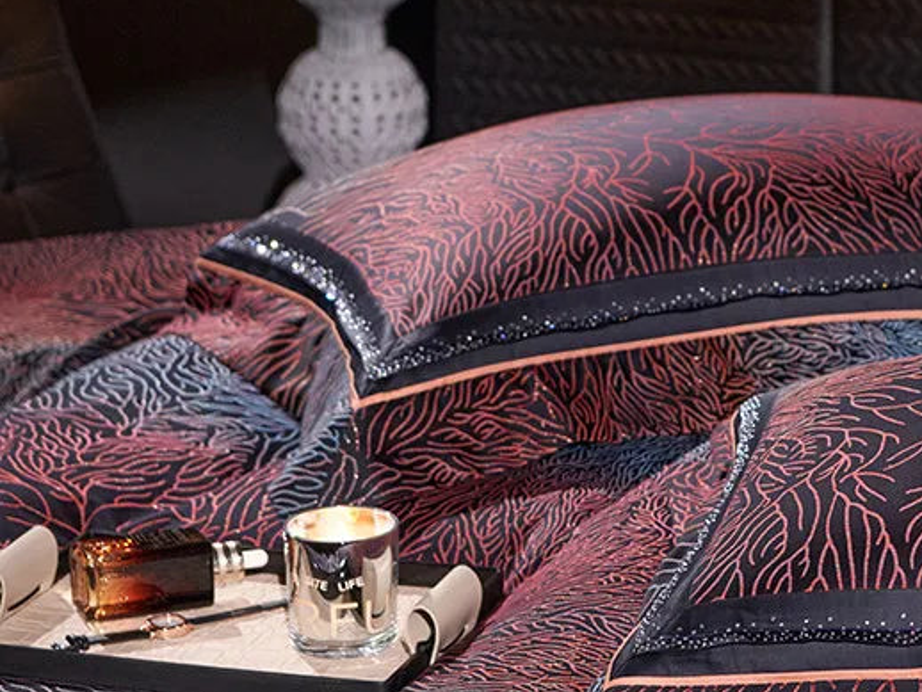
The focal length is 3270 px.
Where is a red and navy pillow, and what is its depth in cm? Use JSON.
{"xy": [705, 237], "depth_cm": 221.2}
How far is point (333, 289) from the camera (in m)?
2.230
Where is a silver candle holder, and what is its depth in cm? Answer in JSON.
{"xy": [342, 579], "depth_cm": 192.6}
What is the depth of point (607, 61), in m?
3.628
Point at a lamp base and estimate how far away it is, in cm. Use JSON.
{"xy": [349, 112], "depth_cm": 338.0}
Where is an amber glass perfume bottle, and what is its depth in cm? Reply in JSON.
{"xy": [153, 571], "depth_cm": 197.1}
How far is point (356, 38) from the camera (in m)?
3.396
